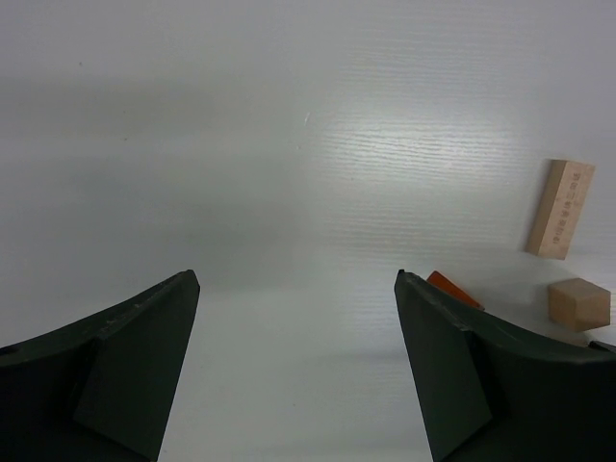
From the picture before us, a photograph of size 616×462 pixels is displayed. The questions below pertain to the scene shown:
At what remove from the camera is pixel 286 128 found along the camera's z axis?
26.2 centimetres

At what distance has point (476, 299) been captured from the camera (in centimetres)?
30.9

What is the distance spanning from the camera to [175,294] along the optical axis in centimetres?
12.7

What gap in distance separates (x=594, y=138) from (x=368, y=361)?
0.247m

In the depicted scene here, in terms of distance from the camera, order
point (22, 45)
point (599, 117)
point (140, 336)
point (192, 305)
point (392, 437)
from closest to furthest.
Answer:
point (140, 336)
point (192, 305)
point (22, 45)
point (599, 117)
point (392, 437)

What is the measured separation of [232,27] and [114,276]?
0.635 feet

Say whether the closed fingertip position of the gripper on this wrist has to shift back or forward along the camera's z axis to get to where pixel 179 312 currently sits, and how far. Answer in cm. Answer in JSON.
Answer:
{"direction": "back", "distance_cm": 1.9}

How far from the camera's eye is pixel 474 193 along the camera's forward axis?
286 mm

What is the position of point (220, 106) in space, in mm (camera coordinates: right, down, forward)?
(-62, -85, 255)

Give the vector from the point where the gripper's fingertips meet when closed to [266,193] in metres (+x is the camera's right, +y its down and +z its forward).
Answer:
(-0.026, -0.046, 0.123)

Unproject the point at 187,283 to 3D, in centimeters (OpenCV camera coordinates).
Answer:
(-4.6, 1.9, 13.8)

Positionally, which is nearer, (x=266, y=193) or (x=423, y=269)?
(x=266, y=193)

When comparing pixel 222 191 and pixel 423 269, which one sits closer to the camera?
pixel 222 191

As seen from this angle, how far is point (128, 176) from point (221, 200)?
66 millimetres

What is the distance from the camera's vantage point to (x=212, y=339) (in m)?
0.295

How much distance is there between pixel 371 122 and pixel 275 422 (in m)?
0.255

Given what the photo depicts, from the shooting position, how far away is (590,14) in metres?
0.262

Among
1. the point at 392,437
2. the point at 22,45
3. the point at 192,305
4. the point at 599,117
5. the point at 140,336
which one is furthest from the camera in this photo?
the point at 392,437

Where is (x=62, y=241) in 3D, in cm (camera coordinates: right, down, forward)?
(-17.8, 0.7, 26.6)

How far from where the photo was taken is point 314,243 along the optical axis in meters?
0.284

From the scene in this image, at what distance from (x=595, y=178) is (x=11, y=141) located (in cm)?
42.4

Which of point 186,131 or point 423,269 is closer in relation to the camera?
point 186,131

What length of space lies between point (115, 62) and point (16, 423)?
244 mm

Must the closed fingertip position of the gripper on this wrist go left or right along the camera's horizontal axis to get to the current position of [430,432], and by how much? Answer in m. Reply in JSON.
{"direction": "right", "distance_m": 0.041}

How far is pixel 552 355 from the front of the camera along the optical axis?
0.062 m

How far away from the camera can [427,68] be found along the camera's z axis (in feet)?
0.856

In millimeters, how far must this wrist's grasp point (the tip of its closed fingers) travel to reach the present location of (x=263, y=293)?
147
